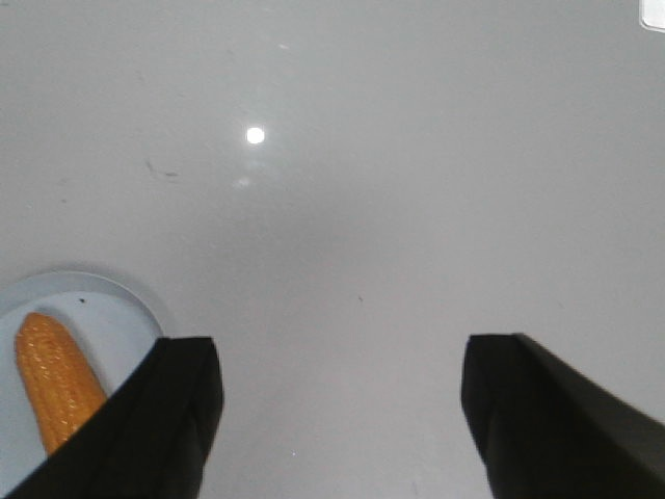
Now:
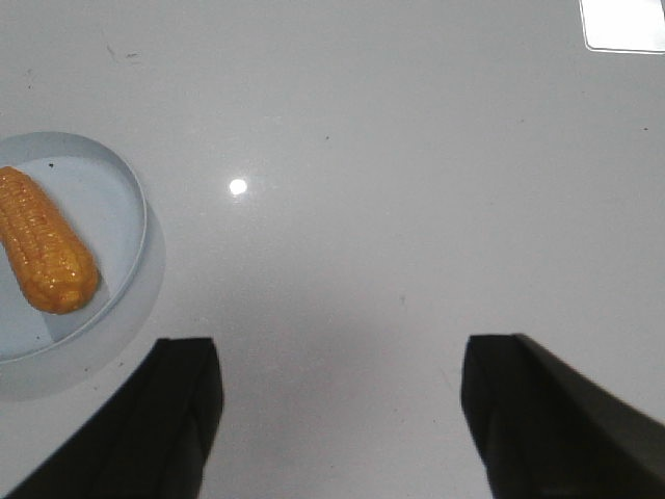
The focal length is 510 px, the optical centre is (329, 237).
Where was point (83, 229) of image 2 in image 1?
[112, 381]
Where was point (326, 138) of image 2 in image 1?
[362, 304]
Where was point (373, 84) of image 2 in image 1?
[417, 245]
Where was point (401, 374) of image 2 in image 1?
out of view
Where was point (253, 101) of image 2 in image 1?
[291, 249]
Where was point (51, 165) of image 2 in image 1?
[82, 301]
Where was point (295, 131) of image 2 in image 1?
[332, 291]
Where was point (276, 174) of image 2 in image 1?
[308, 340]
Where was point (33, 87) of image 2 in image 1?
[67, 203]
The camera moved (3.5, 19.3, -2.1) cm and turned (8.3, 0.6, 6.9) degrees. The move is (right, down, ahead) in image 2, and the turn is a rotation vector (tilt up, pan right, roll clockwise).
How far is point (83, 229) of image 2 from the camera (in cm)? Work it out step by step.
Same point in image 1: (112, 381)
Lens distortion: small
With the camera's turn undone = (112, 381) rotated by (-8.3, -0.6, -6.9) degrees = (118, 493)
Disparity in y = 493 - 229 = 264 px
Pixels from centre = 493 - 237 = 256 px
Depth = (focal length * move down - pixels from centre * move ahead) / disparity = (510 * 19.3 - 256 * (-2.1)) / 264 = (9843 - (-537.6)) / 264 = 10380.6 / 264 = 39.3 cm
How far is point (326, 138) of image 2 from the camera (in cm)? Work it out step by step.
Same point in image 1: (362, 304)
Lens distortion: small
With the camera's turn undone = (362, 304) rotated by (-8.3, -0.6, -6.9) degrees = (370, 377)
Disparity in y = 377 - 138 = 239 px
Pixels from centre = 377 - 237 = 140 px
Depth = (focal length * move down - pixels from centre * move ahead) / disparity = (510 * 19.3 - 140 * (-2.1)) / 239 = (9843 - (-294)) / 239 = 10137 / 239 = 42.4 cm
